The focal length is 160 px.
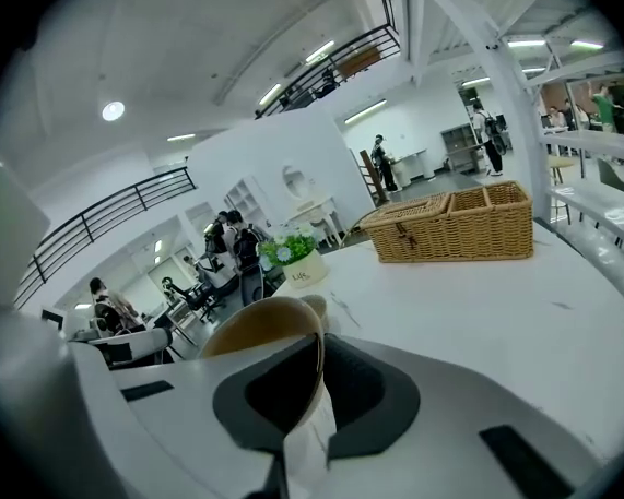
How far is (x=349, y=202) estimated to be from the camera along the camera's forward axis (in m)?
2.514

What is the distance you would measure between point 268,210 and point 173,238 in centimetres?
273.0

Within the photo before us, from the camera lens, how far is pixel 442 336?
144mm

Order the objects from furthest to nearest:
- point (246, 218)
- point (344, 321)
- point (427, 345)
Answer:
point (246, 218)
point (344, 321)
point (427, 345)

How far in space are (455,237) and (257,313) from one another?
301 millimetres

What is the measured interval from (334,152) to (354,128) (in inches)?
86.29

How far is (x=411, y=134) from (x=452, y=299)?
4.586m

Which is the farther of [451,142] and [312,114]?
[451,142]

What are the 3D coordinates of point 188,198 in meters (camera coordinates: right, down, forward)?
(-3.252, -1.354, 3.739)

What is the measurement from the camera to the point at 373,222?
0.332 m

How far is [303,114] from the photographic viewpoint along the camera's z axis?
216.3cm

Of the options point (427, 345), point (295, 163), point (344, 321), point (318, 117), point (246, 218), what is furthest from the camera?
point (246, 218)

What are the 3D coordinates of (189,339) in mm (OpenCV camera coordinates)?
(-1996, 1416, 2140)

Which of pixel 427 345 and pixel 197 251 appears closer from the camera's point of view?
pixel 427 345

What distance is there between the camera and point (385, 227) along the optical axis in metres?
0.303

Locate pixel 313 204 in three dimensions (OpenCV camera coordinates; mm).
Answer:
(14, -758, 2737)

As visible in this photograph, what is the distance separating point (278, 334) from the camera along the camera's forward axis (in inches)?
5.47

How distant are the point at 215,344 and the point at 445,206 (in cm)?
36.4

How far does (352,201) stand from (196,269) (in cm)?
366.6

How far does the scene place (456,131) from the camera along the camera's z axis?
2.540 m

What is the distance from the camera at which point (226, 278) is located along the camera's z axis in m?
3.431

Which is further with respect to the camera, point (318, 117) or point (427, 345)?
point (318, 117)

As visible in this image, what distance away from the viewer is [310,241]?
41.7cm
